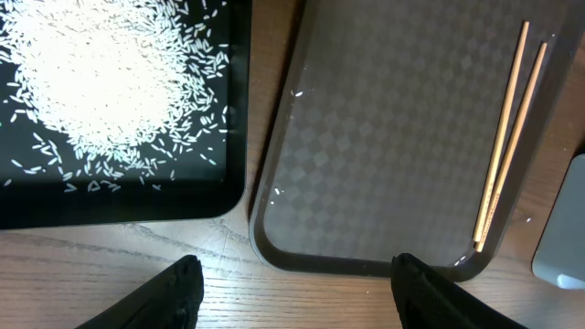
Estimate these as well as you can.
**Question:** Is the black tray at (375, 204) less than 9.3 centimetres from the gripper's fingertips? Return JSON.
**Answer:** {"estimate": false}

